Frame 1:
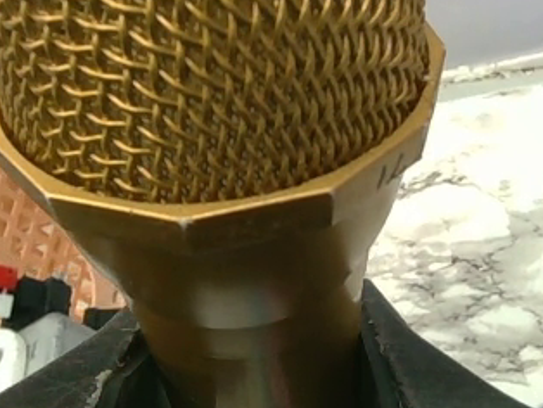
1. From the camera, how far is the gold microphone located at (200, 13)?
0.066m.
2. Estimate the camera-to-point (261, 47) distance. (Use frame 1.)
0.069m.
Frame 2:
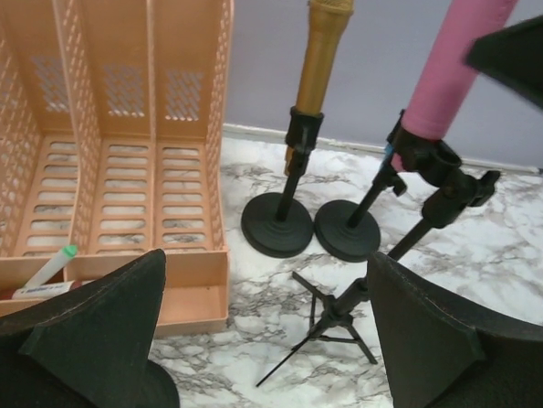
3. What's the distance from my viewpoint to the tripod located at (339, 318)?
0.381m.
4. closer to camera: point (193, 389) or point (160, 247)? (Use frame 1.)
Point (160, 247).
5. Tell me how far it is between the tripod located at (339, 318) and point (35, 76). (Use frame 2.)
0.488m.
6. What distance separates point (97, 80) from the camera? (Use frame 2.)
0.492m.
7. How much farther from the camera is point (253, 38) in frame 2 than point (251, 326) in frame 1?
0.458m.
